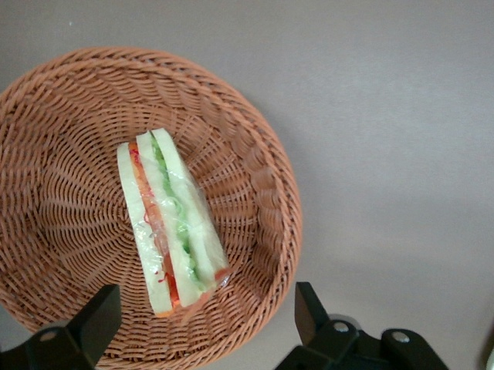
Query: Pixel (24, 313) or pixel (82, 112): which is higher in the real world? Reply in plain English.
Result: The one that's higher is pixel (24, 313).
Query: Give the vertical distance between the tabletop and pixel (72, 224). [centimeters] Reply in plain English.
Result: Measured up from the tabletop, pixel (72, 224) is at 1.5 cm.
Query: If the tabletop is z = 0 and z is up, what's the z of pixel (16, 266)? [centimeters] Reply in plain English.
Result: Pixel (16, 266) is 3.9 cm above the tabletop.
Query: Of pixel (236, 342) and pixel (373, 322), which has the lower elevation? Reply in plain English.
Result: Of pixel (236, 342) and pixel (373, 322), pixel (373, 322) is lower.
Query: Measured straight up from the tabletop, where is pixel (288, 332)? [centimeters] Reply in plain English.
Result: Pixel (288, 332) is 0.0 cm above the tabletop.
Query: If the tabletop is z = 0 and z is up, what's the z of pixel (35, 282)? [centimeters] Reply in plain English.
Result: Measured up from the tabletop, pixel (35, 282) is at 3.3 cm.
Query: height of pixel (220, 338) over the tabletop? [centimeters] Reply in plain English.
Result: Pixel (220, 338) is 4.7 cm above the tabletop.
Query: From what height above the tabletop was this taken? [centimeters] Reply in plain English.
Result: The lens's height over the tabletop is 29.5 cm.
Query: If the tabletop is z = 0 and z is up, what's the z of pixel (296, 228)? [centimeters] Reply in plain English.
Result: Pixel (296, 228) is 5.7 cm above the tabletop.
